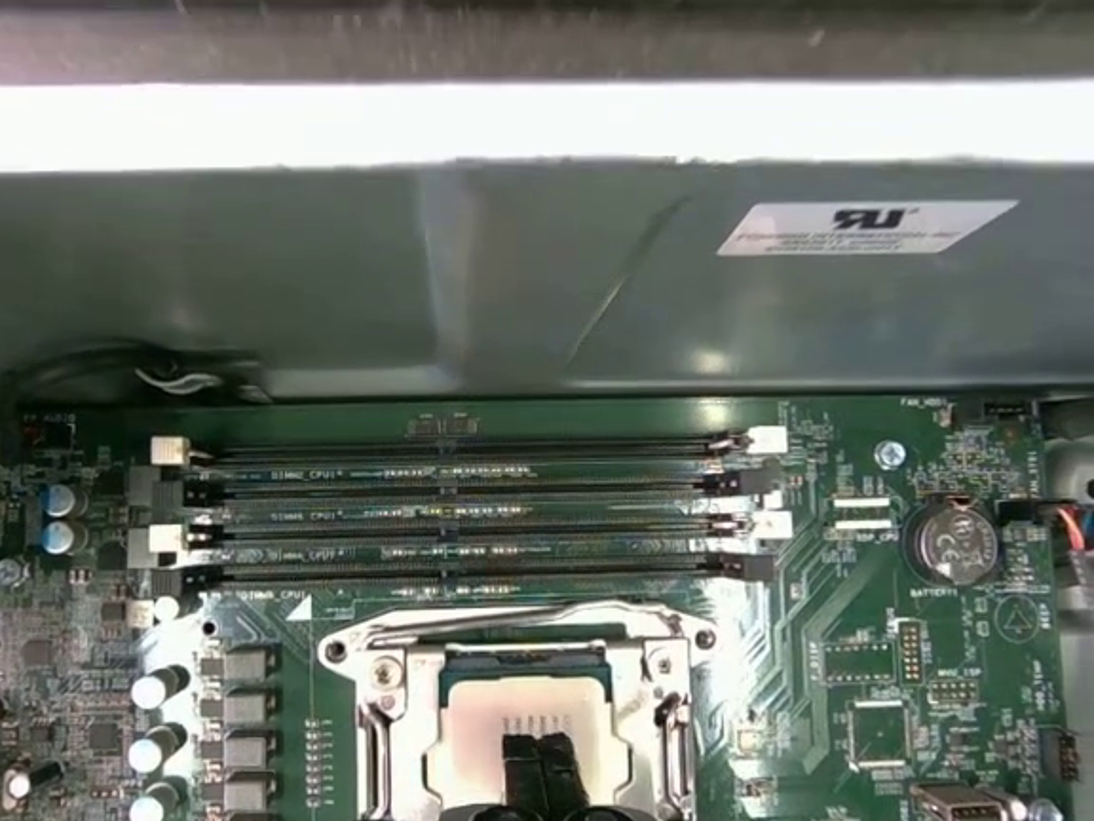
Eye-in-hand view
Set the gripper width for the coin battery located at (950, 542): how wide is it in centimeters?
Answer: 2.4
